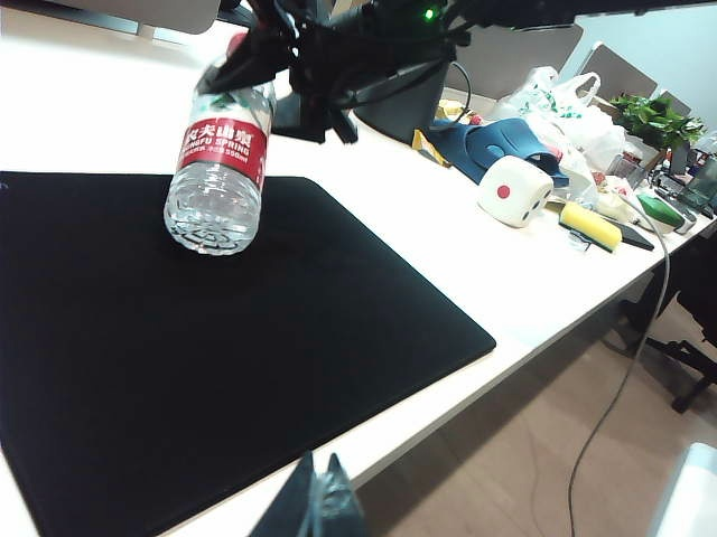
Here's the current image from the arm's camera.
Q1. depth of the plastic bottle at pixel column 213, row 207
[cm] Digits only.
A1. 34.3

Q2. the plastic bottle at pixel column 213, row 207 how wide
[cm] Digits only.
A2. 5.9

